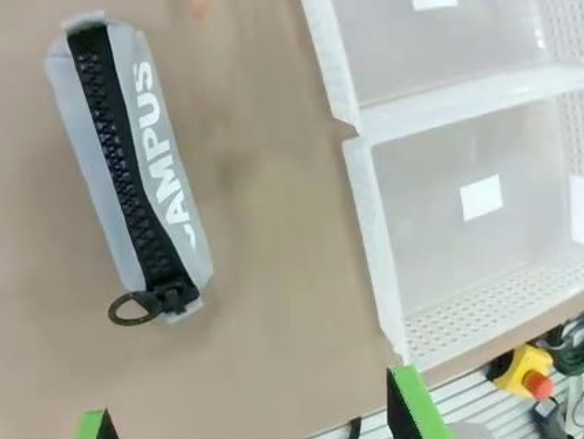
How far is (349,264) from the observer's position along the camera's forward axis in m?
0.46

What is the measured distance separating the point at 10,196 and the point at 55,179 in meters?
0.04

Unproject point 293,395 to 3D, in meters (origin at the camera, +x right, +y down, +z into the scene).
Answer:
(0.004, 0.176, 0.480)

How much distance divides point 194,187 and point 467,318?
29.0cm

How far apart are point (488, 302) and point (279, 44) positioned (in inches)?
12.58

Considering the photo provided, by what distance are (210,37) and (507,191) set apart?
331 mm

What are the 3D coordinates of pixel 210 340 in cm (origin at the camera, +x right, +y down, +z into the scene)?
(-7.3, 11.0, 43.9)

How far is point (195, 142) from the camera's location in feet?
1.30

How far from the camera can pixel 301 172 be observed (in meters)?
0.43

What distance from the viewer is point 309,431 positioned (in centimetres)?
49.8

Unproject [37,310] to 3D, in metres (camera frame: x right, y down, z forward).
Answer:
(-0.218, 0.076, 0.386)

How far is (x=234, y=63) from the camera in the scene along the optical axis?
0.39 meters

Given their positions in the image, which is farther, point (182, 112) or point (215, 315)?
point (215, 315)

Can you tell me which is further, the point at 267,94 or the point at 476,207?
the point at 476,207

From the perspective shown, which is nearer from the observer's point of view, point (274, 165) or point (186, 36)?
point (186, 36)

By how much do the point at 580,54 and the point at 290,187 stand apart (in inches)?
12.96

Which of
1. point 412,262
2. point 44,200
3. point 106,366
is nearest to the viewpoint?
point 44,200

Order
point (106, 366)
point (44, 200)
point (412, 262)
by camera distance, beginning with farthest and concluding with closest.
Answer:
point (412, 262) → point (106, 366) → point (44, 200)

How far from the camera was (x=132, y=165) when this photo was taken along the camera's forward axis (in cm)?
29.2

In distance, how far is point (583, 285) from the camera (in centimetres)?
46.8

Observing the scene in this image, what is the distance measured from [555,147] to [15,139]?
1.747 ft

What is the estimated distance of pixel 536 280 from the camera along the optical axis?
1.630ft

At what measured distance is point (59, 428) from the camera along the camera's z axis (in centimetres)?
41.5
